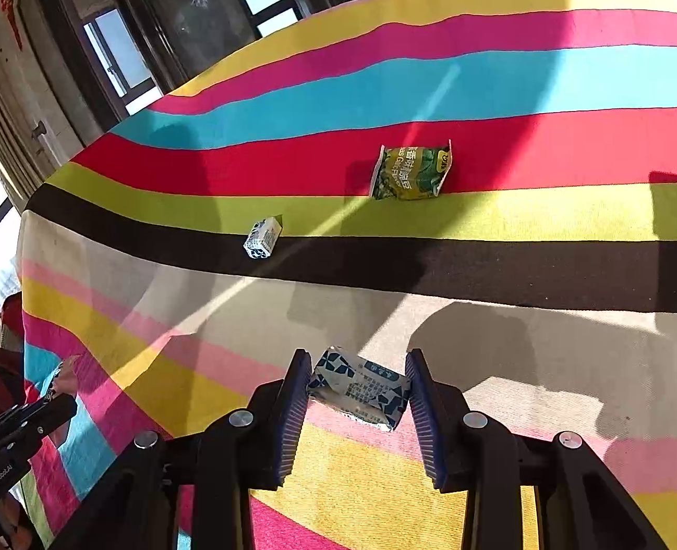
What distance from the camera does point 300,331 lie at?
181mm

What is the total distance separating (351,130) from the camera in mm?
267

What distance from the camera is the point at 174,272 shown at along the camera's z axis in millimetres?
295

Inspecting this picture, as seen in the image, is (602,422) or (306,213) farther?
(306,213)

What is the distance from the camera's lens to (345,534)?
0.095m

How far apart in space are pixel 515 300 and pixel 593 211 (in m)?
0.082

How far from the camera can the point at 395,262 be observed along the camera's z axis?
0.191 meters

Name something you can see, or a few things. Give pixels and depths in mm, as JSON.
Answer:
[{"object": "small white-and-blue packet", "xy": [263, 238], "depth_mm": 245}, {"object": "green snack bag", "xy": [411, 173], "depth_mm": 213}, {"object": "white-and-blue snack packet", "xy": [359, 392], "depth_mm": 106}, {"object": "striped cloth", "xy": [565, 272], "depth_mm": 137}]

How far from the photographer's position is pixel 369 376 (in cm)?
10.9

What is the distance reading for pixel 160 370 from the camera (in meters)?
0.202

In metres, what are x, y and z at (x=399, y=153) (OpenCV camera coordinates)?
(0.045, -0.092, 0.226)

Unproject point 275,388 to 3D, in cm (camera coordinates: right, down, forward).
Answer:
(-2.1, 3.7, 9.8)

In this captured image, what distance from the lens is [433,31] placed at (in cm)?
21.1

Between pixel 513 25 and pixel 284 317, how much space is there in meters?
0.291

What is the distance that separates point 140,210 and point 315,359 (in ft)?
1.093

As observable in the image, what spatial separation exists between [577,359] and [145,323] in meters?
0.319

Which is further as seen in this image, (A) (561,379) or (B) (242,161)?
(B) (242,161)

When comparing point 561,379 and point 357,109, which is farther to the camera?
point 357,109
